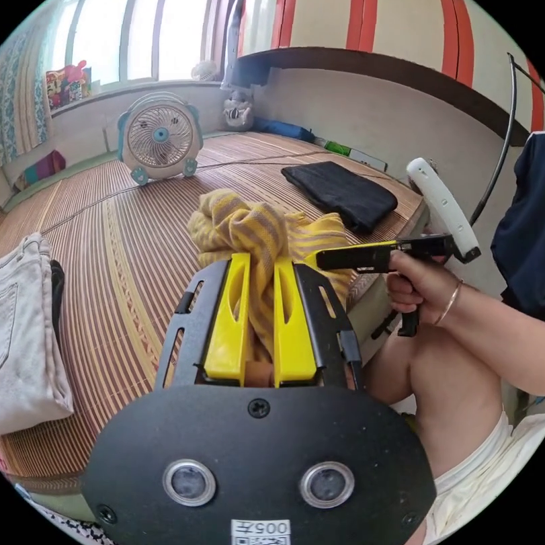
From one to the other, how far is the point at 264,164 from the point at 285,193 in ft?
0.89

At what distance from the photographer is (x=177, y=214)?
398mm

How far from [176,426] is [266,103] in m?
2.04

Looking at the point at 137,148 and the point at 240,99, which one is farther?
the point at 240,99

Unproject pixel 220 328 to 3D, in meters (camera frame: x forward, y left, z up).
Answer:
(0.077, 0.022, -0.024)

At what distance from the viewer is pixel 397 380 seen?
10.25 inches

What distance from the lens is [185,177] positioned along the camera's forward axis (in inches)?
22.09

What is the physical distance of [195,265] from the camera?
0.31 meters

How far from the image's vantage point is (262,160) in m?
0.73

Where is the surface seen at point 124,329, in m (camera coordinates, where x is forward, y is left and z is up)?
(0.213, 0.210, -0.084)

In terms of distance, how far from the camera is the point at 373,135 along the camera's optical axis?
980 mm

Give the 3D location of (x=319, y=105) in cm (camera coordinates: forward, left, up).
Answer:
(109.3, -38.4, 128.4)

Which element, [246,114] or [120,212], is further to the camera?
[246,114]

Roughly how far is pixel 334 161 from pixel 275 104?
1.02 metres

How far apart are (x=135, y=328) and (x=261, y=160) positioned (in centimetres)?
78.4

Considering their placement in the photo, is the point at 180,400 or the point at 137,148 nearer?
the point at 180,400

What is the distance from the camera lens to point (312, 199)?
1.602 ft

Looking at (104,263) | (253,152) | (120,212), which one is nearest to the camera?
(104,263)

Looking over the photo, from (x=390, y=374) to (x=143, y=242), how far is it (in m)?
0.53

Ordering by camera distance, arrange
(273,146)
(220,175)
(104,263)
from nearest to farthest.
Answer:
(104,263) < (220,175) < (273,146)

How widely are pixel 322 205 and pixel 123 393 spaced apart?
1.790ft

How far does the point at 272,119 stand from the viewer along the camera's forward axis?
137.6 centimetres

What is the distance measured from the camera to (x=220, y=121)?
4.127 feet
